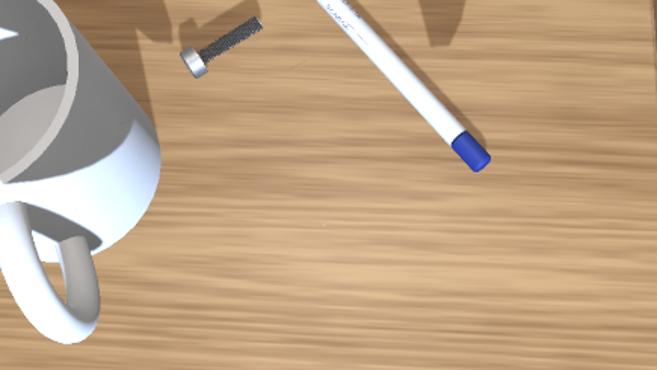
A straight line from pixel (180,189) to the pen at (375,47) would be 88 mm long.
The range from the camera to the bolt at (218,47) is 283 mm.
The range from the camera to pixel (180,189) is 276 mm.
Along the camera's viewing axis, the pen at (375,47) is 277 mm out.
